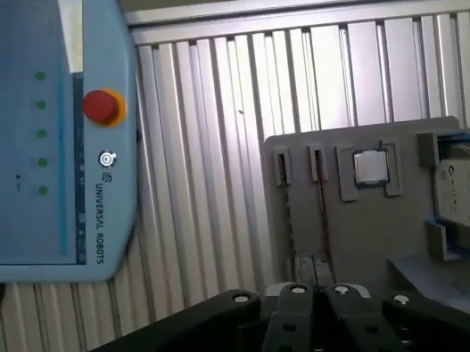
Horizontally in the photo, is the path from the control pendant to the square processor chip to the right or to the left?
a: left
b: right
b
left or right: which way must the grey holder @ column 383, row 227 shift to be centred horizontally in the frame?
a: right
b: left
b
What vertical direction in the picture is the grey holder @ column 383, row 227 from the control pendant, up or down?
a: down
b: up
a
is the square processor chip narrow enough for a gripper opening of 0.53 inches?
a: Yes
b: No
b
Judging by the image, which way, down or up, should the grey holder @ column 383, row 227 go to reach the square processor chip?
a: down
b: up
b
